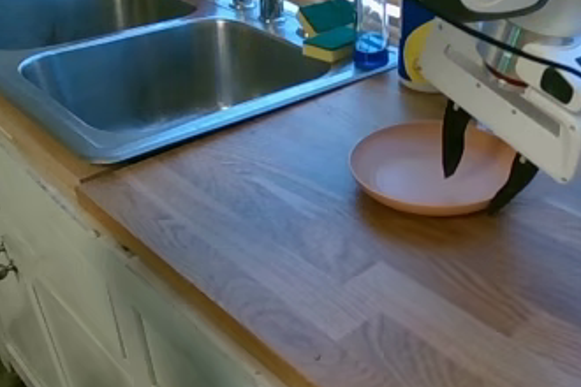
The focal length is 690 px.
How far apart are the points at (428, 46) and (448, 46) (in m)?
0.024
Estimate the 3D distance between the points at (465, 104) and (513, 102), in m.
0.058
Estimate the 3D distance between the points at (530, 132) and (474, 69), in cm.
8.1
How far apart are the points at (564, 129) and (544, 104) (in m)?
0.028
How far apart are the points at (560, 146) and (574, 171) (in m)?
0.024
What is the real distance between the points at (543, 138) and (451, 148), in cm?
12.7
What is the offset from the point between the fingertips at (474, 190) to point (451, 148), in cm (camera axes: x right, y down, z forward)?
-2.5, -4.3, -1.5
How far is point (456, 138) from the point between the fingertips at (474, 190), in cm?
6.3
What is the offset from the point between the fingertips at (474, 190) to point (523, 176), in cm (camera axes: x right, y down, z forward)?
3.6, -1.3, -7.7
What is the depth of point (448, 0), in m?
0.483
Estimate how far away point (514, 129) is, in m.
0.625
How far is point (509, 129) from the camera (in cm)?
63.0
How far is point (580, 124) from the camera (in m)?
0.561
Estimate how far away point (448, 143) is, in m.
0.711
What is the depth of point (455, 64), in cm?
65.2
